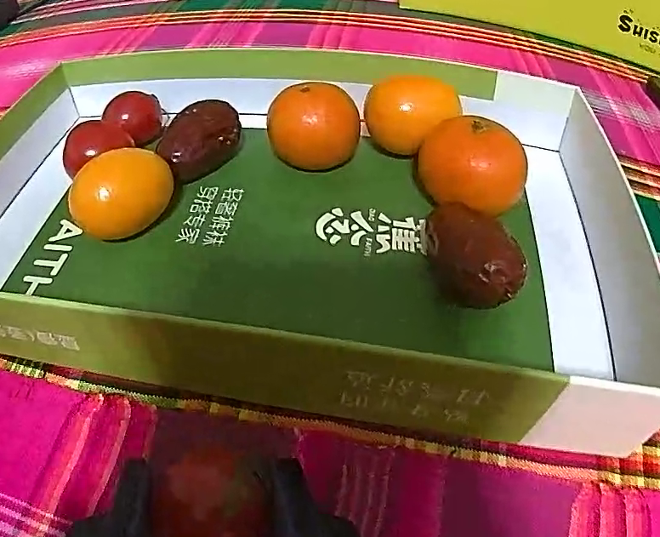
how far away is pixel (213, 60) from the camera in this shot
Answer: approx. 8.6 in
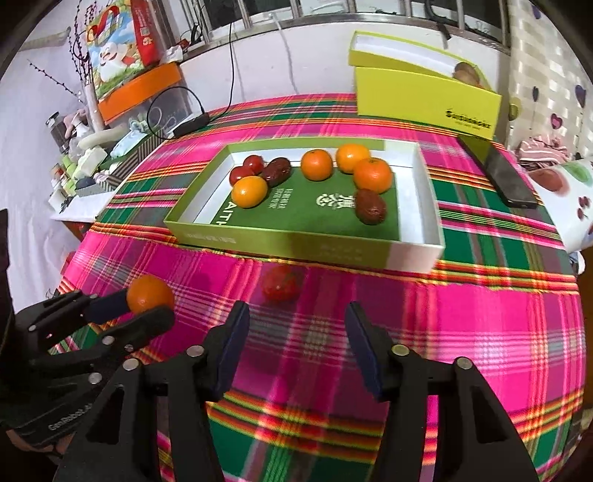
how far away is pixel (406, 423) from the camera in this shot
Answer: approx. 1.6 in
